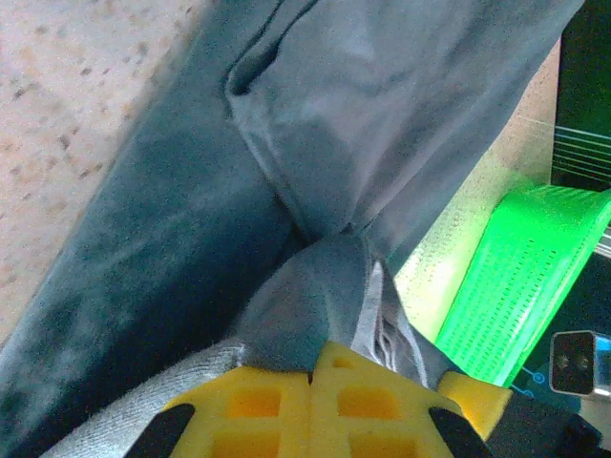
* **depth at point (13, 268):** 4.6 in
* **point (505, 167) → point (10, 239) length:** 17.5 in
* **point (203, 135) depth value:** 5.6 in
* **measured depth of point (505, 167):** 16.4 in
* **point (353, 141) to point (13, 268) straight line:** 6.4 in
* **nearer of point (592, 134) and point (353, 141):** Point (353, 141)
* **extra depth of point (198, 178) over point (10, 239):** 1.4 in
